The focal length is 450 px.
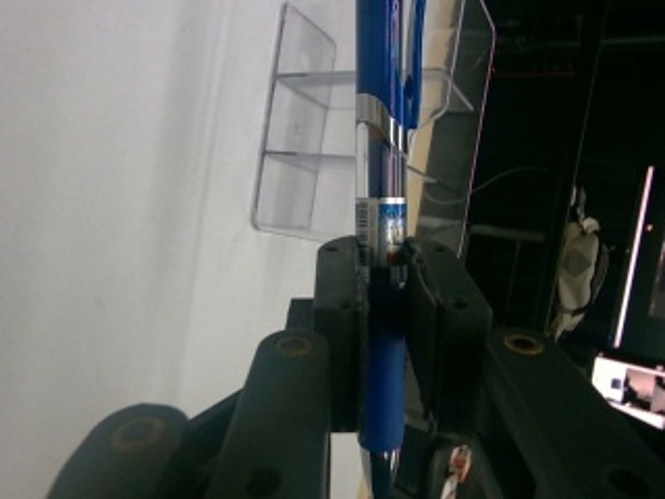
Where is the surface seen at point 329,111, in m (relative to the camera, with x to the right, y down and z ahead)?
(-0.002, -0.090, 0.295)

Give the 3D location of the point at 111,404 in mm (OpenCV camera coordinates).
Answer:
(-93, 65, 190)

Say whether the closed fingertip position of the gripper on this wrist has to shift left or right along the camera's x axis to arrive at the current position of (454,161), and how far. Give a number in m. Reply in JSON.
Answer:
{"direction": "right", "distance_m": 0.057}

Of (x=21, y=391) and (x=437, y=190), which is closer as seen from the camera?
(x=21, y=391)

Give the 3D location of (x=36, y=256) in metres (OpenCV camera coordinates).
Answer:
(-0.102, 0.002, 0.156)

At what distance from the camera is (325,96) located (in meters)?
0.286

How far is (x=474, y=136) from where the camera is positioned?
0.814ft

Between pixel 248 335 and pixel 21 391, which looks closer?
pixel 21 391

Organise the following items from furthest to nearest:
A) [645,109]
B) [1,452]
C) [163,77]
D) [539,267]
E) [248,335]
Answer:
[645,109] > [539,267] > [248,335] > [163,77] > [1,452]

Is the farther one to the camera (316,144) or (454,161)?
(316,144)

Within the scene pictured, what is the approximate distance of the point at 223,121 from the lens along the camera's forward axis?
0.220 meters

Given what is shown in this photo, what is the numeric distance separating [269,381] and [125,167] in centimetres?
14.8

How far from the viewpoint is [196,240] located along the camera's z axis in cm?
21.7

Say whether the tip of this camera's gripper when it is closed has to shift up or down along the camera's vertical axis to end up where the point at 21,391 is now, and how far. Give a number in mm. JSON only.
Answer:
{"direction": "down", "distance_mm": 44}

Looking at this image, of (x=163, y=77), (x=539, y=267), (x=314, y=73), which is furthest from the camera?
(x=539, y=267)

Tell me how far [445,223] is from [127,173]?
0.534 ft

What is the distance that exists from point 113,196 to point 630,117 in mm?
2019

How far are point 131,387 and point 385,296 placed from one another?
0.499 ft

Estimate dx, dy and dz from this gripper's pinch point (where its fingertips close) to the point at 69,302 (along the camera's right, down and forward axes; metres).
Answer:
(-0.108, 0.013, 0.057)

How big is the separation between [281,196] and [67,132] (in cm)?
12.4

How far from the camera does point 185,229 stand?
210mm

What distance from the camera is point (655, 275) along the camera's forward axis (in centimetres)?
144.3

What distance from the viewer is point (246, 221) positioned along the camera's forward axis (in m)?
0.244

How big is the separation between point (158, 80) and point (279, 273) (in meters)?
0.129

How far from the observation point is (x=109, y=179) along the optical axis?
0.174 m

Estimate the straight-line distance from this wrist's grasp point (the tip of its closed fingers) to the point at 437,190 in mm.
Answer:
156

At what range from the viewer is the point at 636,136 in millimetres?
1689
